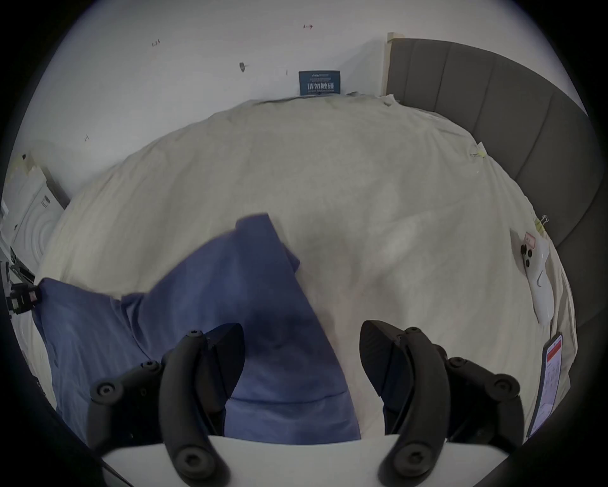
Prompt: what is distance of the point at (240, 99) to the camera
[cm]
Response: ~56.5 centimeters

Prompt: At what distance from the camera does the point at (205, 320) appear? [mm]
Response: ~164 millimeters

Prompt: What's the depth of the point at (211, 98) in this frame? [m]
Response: ~0.525 meters

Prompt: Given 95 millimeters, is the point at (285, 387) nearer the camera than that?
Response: nope

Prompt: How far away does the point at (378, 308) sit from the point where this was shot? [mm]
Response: ~125 millimeters

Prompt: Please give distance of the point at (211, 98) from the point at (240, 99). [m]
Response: ~0.128 meters

